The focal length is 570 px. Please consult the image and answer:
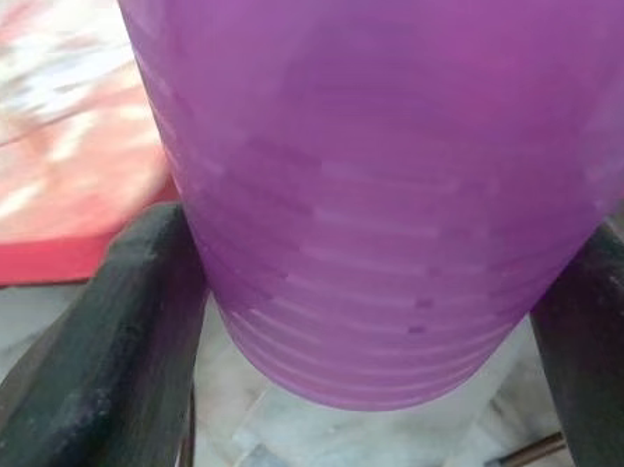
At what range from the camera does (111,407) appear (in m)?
0.058

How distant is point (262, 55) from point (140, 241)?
0.036m

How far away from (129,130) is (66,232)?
0.191 feet

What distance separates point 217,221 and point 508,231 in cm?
3.3

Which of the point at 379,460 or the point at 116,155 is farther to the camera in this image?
the point at 379,460

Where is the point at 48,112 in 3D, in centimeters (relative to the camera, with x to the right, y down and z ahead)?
(-11.3, -5.2, 24.5)

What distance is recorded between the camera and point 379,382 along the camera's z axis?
8.6 centimetres

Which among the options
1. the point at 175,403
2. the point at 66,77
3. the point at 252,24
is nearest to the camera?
the point at 252,24

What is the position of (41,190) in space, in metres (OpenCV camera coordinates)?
(-0.095, -0.015, 0.203)

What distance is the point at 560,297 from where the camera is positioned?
3.10 inches

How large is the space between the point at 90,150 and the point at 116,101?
0.036 meters

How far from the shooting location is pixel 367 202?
56 millimetres

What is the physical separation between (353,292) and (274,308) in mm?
14

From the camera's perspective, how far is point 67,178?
0.680ft

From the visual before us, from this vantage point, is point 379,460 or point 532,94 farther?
point 379,460

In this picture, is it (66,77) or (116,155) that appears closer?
(116,155)

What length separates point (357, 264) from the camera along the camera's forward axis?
0.062 meters

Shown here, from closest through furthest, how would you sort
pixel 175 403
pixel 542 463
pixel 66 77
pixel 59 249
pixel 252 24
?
1. pixel 252 24
2. pixel 175 403
3. pixel 59 249
4. pixel 66 77
5. pixel 542 463

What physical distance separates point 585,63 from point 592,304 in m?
0.034

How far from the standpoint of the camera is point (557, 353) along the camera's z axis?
80 millimetres

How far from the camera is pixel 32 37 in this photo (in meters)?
0.312

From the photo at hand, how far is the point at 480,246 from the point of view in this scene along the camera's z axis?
60 millimetres

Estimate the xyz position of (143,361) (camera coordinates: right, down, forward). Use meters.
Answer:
(-0.019, 0.014, 0.064)
